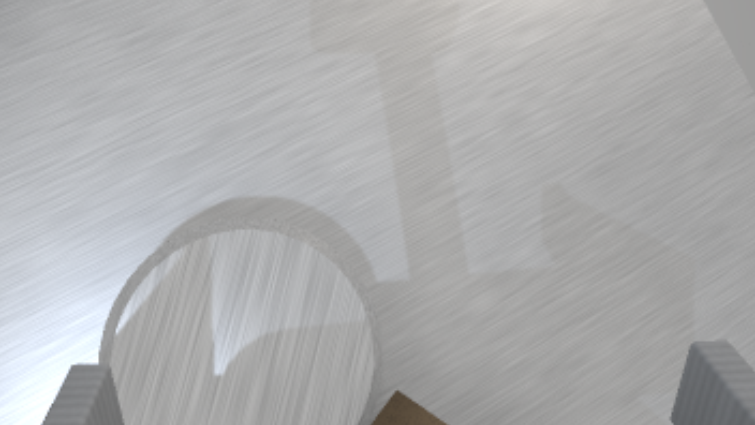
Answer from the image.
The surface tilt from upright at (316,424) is 90°.
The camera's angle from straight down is 15°.
